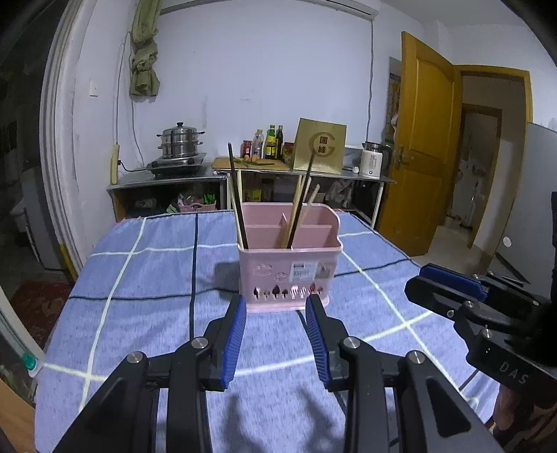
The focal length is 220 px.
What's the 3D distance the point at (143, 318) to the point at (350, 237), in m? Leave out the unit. 0.51
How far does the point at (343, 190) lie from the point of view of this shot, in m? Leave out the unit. 1.66
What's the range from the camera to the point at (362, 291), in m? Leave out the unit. 0.37
